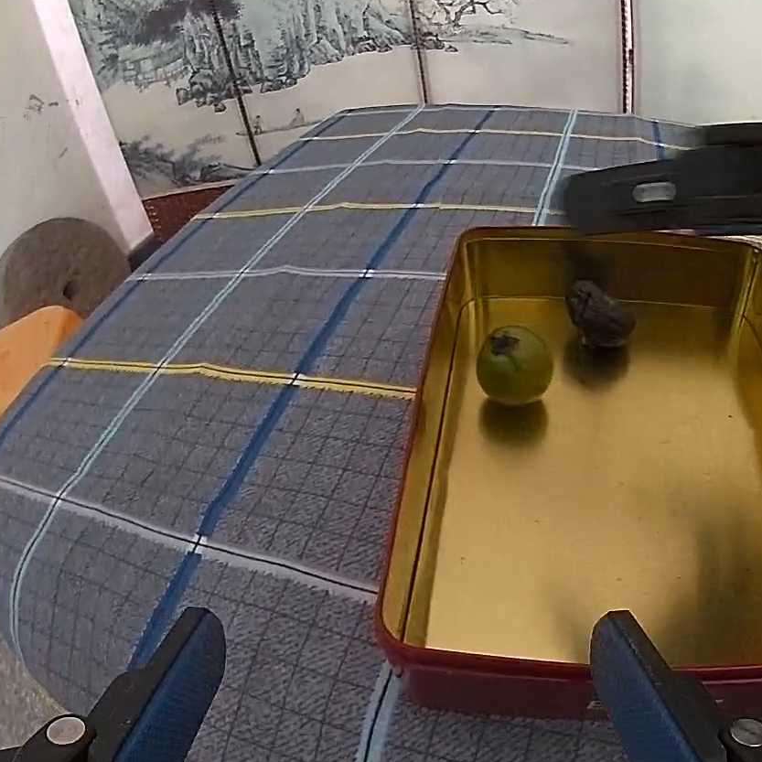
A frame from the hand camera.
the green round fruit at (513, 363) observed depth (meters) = 0.24
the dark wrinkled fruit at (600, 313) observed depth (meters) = 0.26
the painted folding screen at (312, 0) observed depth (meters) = 0.94
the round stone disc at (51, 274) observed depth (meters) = 1.28
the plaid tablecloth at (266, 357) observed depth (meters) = 0.32
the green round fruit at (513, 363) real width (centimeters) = 3
